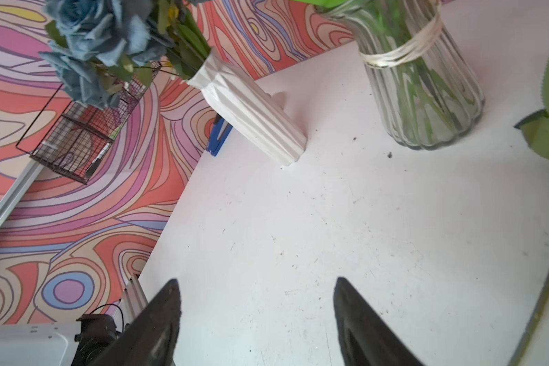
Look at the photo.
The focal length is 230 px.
Estimate how far the white vase sits to the left or right of the gripper tips.
Options: 1.4 inches left | 1.4 inches right
1.4 inches left
How far apart sideways are the gripper tips and the long stem at (526, 336), and in what direction?
Options: 8.2 inches right | 8.2 inches left
8.2 inches right
Teleop check: in the wrist view, should I jog up or down to line up with the long stem at (526, 336), and how far?
Options: 4.3 inches down | 4.3 inches up
4.3 inches down
How far does the hand need to go straight ahead to be even with the white vase?
Options: 12.4 inches | 6.5 inches
12.4 inches
depth of the long stem at (526, 336)
Options: 7.1 inches | 15.6 inches | 34.1 inches | 3.3 inches
7.1 inches
